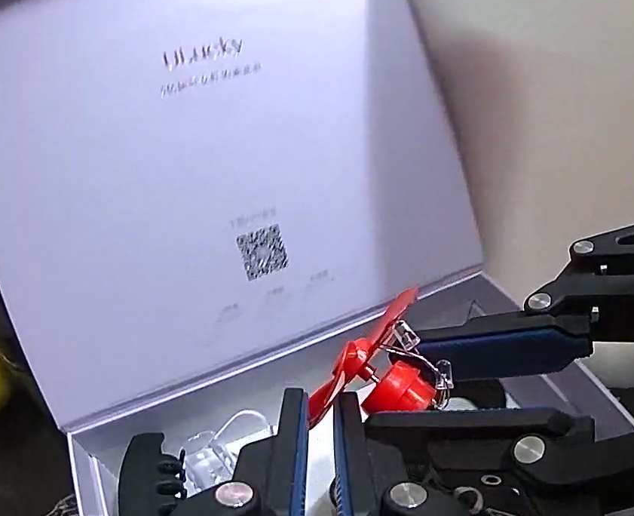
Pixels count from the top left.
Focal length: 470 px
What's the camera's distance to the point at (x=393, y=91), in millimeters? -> 207 mm
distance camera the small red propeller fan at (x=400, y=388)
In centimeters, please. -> 12.1 cm
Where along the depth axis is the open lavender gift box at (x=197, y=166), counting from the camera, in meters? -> 0.181 m
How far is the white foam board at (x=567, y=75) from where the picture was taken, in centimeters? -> 16.4 cm
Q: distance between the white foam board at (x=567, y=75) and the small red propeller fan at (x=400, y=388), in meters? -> 0.146 m
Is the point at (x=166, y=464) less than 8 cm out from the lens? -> Nope
